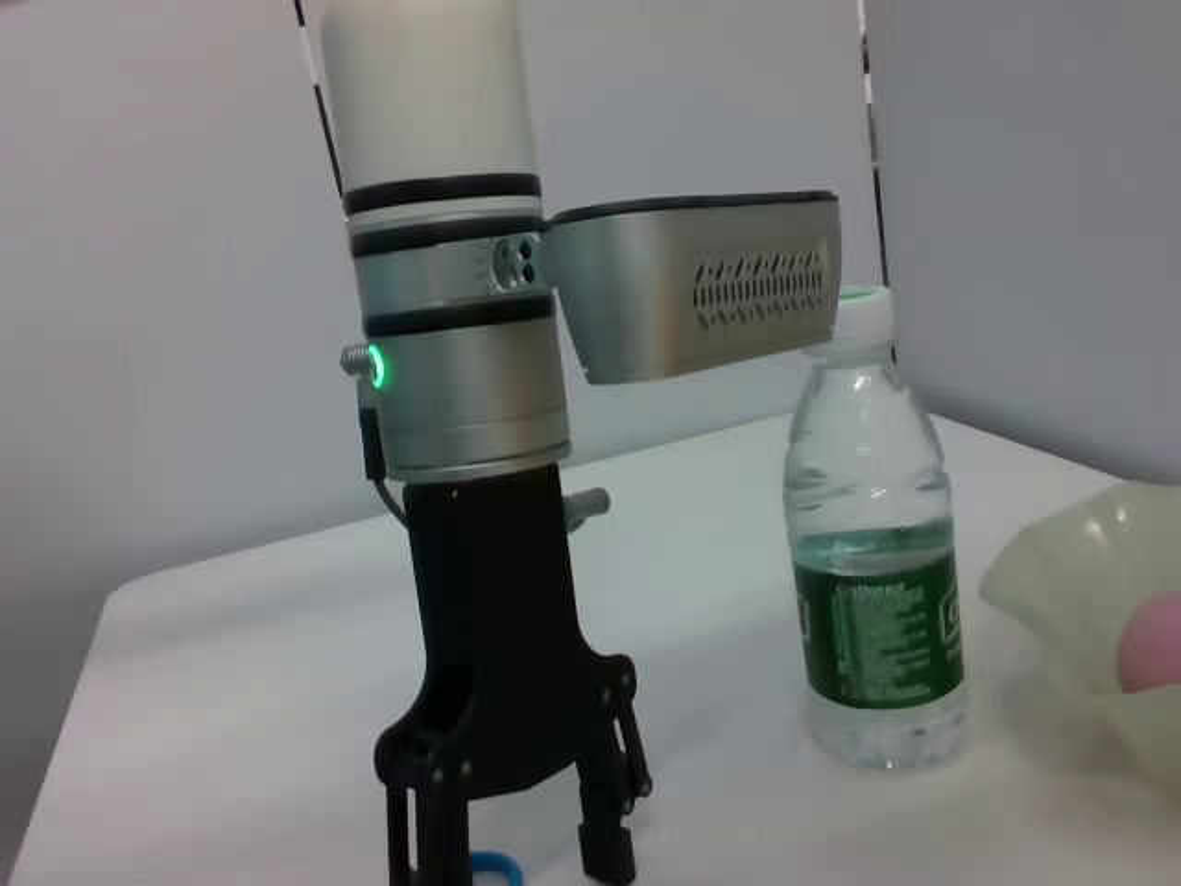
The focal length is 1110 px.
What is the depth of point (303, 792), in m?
0.474
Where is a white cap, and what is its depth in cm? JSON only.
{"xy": [868, 305], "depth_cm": 37.9}
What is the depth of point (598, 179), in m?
0.818
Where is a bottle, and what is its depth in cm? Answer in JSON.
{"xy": [868, 490], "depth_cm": 39.0}
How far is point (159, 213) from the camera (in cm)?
75.0
